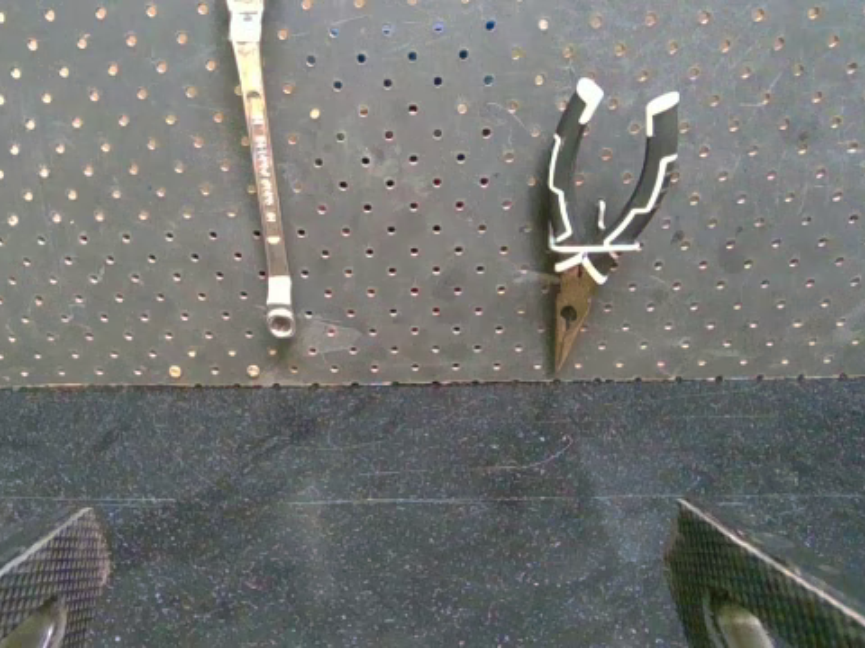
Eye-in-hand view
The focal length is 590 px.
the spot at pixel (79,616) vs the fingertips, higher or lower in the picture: lower
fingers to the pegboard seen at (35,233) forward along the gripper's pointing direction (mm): 246
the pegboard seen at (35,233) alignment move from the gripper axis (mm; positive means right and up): [-214, -30]
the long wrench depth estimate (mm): 334
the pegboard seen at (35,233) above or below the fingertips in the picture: above
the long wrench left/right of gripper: left
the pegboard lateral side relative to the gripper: left
